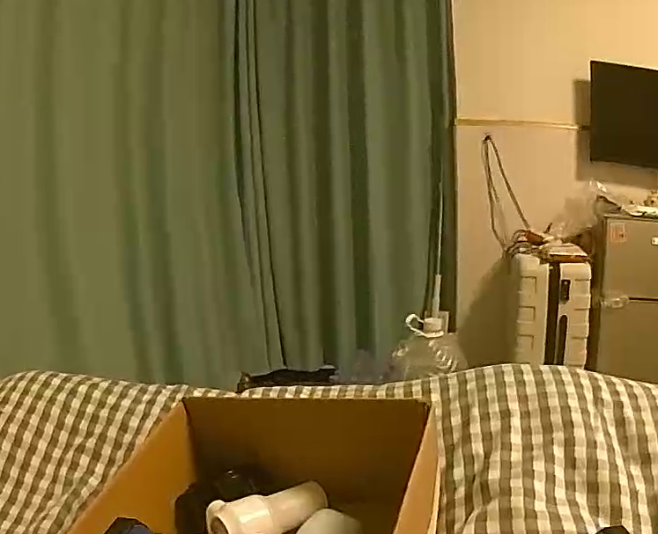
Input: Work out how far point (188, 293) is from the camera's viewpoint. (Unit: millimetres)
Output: 1844 millimetres
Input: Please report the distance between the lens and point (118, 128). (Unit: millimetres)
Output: 1478 millimetres
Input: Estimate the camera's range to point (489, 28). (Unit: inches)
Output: 82.9 inches
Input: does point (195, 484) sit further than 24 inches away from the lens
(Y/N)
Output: N
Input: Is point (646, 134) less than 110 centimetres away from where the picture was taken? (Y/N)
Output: N
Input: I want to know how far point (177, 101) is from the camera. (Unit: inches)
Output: 70.7 inches
